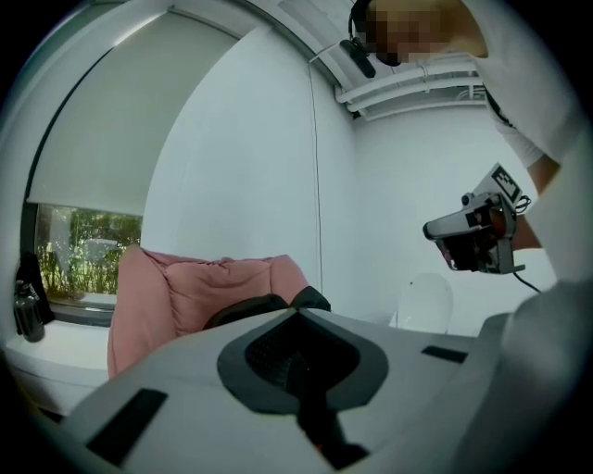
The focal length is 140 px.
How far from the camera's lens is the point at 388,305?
101.6cm

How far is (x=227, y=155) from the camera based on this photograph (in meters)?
0.458

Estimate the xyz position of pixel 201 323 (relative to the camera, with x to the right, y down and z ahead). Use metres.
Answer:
(-0.248, 0.228, 0.293)

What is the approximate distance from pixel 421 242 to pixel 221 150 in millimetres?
1441

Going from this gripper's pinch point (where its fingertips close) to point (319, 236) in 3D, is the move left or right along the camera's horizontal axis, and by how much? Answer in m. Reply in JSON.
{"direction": "right", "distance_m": 0.137}

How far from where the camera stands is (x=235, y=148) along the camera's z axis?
47.8 cm

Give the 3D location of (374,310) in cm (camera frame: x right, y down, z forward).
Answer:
(71.3, 66.5, 108.2)

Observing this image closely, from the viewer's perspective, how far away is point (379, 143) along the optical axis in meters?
1.209

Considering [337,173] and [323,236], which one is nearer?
[323,236]

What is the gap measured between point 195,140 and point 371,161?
59.97 inches

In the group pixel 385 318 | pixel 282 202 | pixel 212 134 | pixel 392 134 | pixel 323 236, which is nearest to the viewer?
pixel 212 134

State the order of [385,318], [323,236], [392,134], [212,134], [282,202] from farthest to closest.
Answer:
[392,134] → [385,318] → [323,236] → [282,202] → [212,134]

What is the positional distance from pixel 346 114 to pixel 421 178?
43.49 inches

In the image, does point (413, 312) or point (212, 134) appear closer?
point (212, 134)

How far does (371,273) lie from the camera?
1.161 metres

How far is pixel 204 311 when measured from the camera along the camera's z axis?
0.306 metres

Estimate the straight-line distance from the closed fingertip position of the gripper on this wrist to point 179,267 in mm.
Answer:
391

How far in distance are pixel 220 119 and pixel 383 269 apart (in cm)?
147.2

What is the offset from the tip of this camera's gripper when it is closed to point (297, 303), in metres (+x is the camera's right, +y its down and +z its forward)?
(-0.001, 0.177, 0.351)

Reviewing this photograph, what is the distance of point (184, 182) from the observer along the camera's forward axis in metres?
0.362

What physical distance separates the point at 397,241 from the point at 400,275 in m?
0.295

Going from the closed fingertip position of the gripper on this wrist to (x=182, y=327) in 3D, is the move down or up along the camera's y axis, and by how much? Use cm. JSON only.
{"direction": "down", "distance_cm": 17.7}

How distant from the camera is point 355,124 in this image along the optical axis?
1.400 m

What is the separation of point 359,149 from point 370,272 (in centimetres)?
133.1

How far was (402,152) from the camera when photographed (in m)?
1.055

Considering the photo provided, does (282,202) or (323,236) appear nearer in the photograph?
(282,202)

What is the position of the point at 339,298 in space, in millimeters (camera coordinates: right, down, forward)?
(366, 514, 1087)
